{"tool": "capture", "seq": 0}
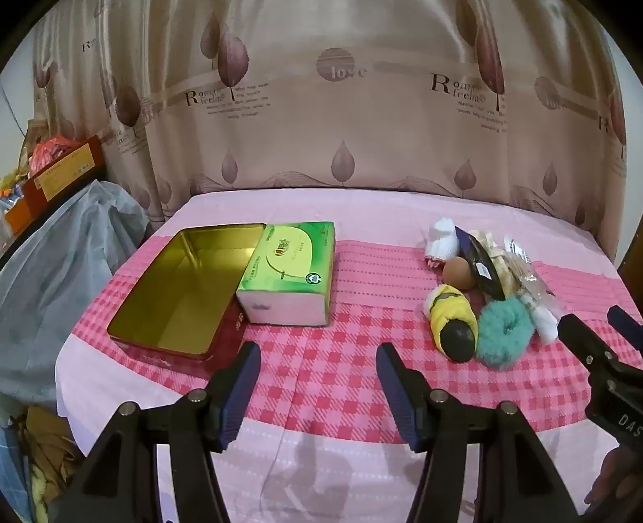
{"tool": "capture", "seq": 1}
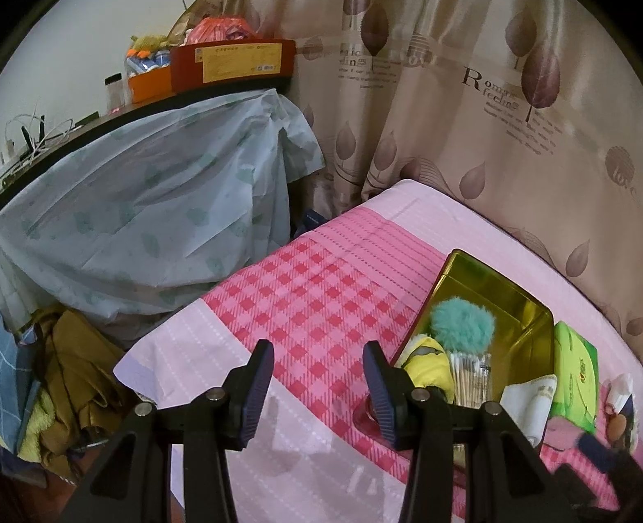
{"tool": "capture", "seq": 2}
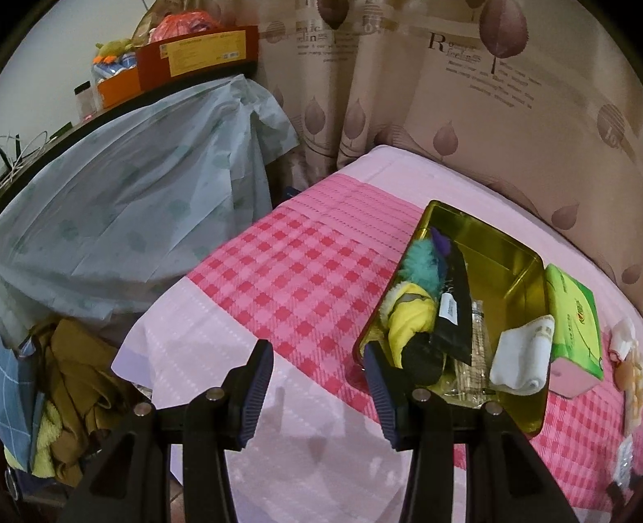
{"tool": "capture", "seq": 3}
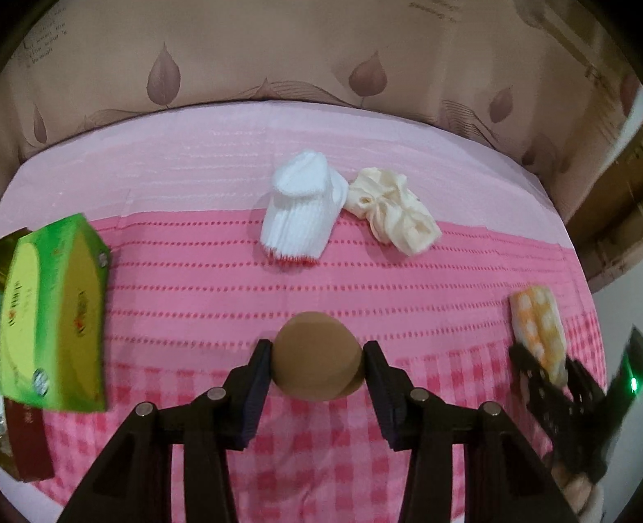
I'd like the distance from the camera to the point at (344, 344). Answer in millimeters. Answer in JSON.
{"value_mm": 106}
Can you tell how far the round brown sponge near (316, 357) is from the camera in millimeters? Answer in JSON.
{"value_mm": 103}
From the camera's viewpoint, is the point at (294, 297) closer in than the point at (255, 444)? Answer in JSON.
{"value": false}
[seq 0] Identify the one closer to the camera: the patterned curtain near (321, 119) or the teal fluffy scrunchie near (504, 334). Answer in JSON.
{"value": "teal fluffy scrunchie"}
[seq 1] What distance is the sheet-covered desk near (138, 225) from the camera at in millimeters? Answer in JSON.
{"value_mm": 513}
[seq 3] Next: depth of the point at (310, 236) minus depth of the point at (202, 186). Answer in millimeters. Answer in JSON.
{"value_mm": -54}
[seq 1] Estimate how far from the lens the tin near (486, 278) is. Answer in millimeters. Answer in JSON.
{"value_mm": 286}
